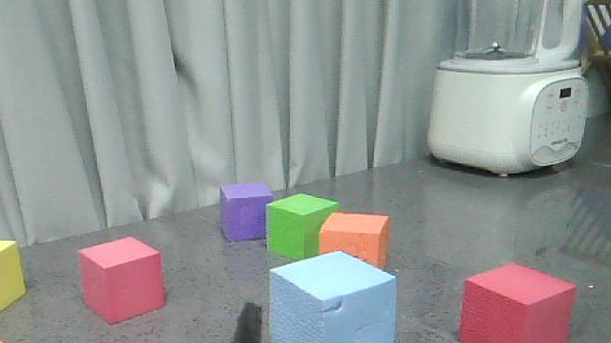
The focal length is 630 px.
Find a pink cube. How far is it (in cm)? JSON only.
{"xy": [123, 287], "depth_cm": 61.0}
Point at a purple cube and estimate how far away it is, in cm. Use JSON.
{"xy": [244, 201], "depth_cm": 79.6}
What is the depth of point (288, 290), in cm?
41.6
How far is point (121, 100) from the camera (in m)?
0.856
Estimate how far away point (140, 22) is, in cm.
82.6
